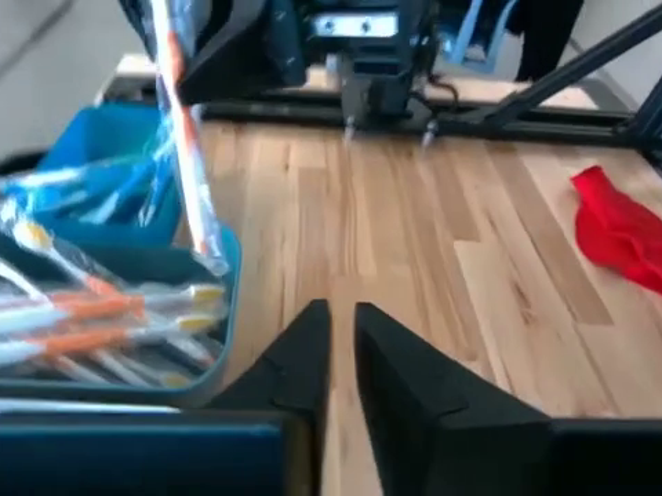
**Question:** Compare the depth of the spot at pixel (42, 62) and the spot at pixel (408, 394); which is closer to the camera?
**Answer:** The spot at pixel (408, 394)

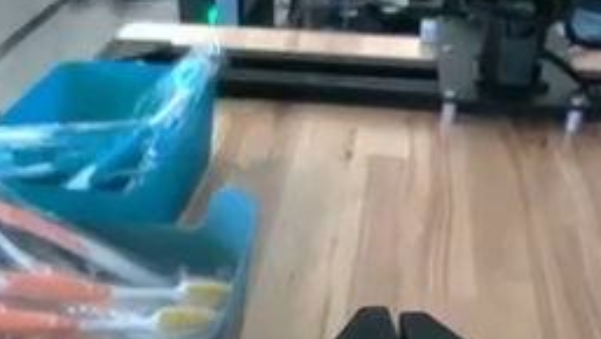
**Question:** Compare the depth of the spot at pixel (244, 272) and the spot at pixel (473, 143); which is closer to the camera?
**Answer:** The spot at pixel (244, 272)

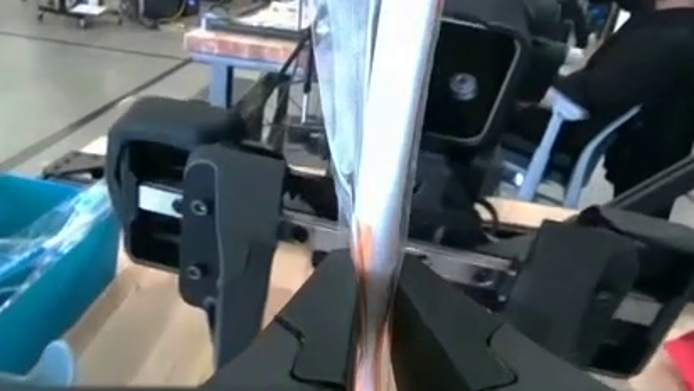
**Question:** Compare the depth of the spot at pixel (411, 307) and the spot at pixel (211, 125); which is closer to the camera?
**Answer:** The spot at pixel (411, 307)

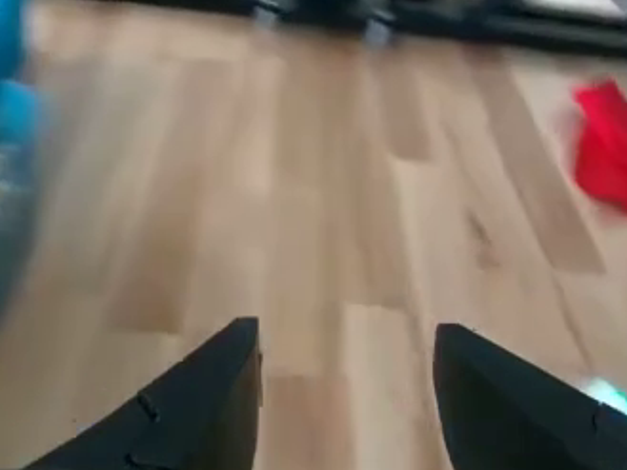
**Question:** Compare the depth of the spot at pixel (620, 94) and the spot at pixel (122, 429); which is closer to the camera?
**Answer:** The spot at pixel (122, 429)

